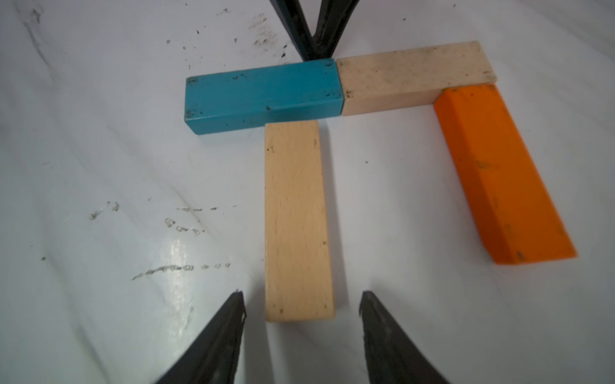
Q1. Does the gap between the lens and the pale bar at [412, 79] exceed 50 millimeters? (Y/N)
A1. Y

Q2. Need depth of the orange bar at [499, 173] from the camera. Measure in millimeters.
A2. 106 millimeters

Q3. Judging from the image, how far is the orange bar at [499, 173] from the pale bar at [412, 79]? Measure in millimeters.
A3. 64 millimeters

